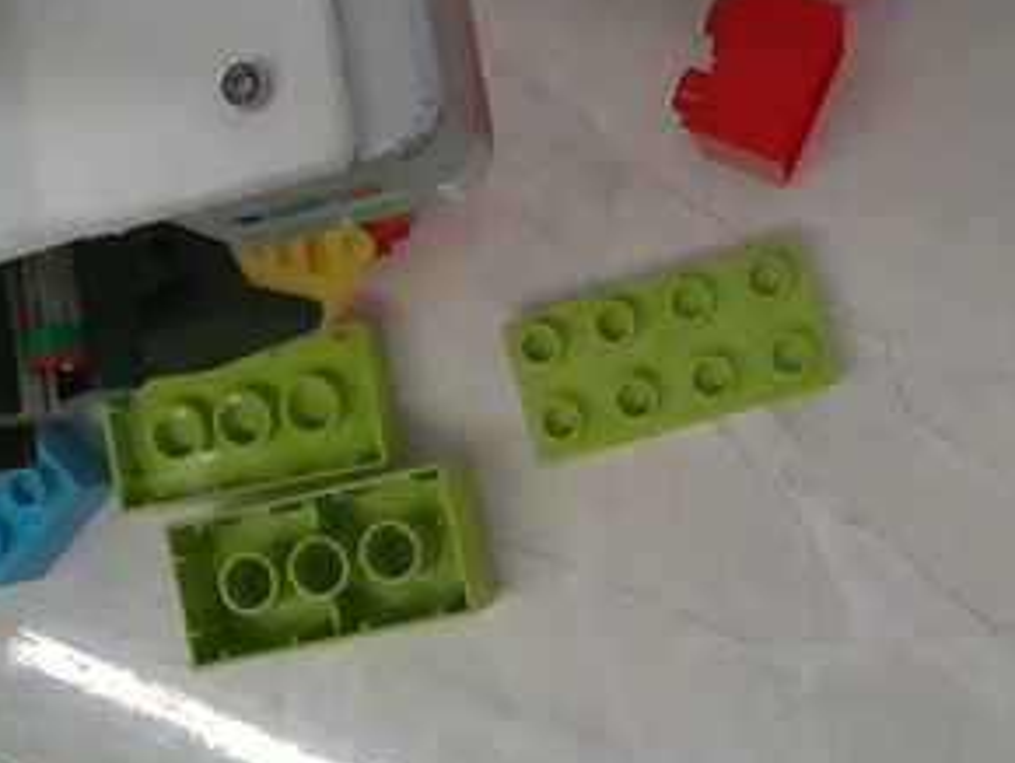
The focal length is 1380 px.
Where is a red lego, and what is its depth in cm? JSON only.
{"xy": [750, 110], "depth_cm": 25.9}
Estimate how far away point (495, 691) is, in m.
0.297
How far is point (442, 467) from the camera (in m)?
0.279
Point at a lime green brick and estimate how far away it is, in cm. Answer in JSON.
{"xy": [680, 348], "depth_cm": 28.1}
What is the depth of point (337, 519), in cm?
29.1
